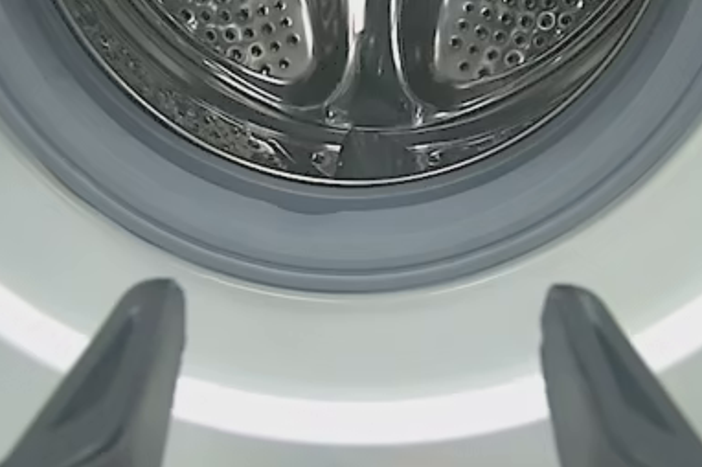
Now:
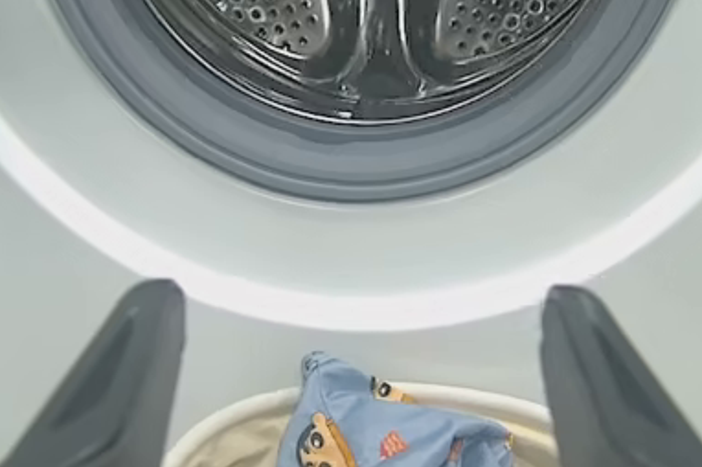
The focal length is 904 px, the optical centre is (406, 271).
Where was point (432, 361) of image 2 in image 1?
out of view
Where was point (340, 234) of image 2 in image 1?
[327, 330]
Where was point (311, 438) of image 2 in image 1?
out of view
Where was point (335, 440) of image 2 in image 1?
out of view
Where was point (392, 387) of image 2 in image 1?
out of view
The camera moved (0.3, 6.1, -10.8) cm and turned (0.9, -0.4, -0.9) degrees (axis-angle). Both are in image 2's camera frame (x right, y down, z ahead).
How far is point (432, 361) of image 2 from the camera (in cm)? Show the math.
In image 1: out of view, so can't triangulate
Depth ≈ 59.5 cm
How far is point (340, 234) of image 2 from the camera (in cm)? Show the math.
In image 1: (327, 330)
Lens distortion: small
Corrected for the turn = (327, 330) rotated by (-0.9, 0.4, 0.9) degrees = (332, 343)
Shift in y = 343 − 234 = 109 px
Pixels from centre = 343 − 271 = 72 px
Depth = (focal length × move down − pixels from centre × move ahead) ÷ shift = (904 × 6.1 − 72 × (-10.8)) ÷ 109 = (5514.4 − (-777.6)) ÷ 109 = 6292 ÷ 109 = 57.7 cm
